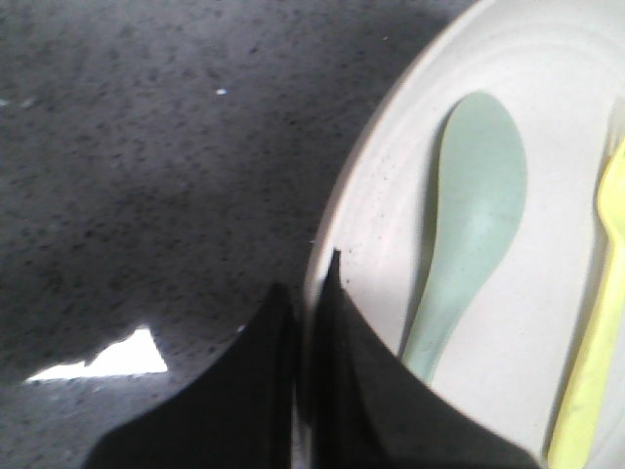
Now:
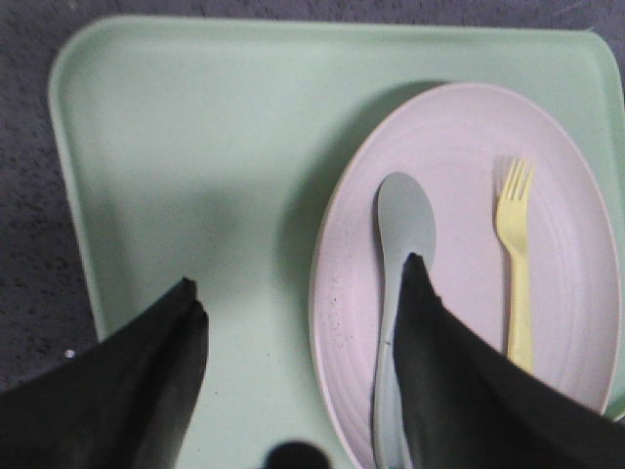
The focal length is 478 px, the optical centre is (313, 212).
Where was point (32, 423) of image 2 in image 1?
on the gripper
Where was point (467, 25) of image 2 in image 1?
out of view
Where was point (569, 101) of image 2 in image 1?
out of view
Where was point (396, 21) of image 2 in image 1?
out of view
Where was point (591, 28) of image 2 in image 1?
out of view
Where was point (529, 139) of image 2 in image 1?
out of view
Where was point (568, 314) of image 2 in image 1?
out of view
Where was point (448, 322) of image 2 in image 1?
on the gripper
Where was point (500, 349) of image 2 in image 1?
out of view
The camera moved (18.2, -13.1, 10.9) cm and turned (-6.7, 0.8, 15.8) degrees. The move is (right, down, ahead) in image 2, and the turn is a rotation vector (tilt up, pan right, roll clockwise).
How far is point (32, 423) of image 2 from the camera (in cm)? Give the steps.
Same point in image 1: it moves with the camera, so can't triangulate
Depth: about 6.3 cm
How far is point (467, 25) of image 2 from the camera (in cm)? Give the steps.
Same point in image 1: out of view, so can't triangulate
Depth: about 29.1 cm
